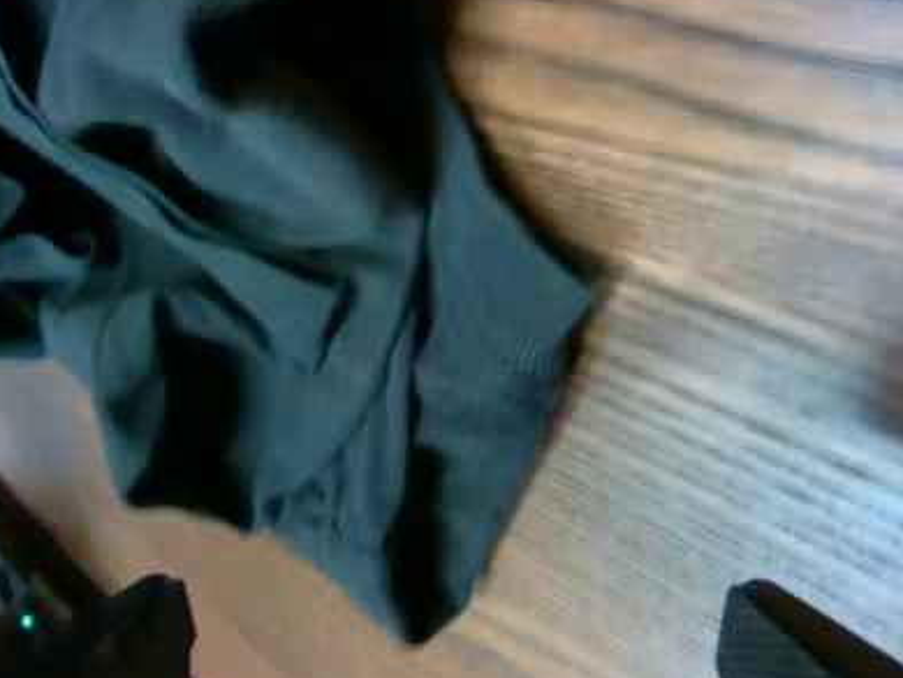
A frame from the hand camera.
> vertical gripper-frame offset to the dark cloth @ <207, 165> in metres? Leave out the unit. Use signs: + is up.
0.046
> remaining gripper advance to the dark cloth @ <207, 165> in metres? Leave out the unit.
0.057
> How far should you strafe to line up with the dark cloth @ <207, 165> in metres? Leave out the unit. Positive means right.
-0.042
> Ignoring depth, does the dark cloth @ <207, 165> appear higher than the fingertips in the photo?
yes
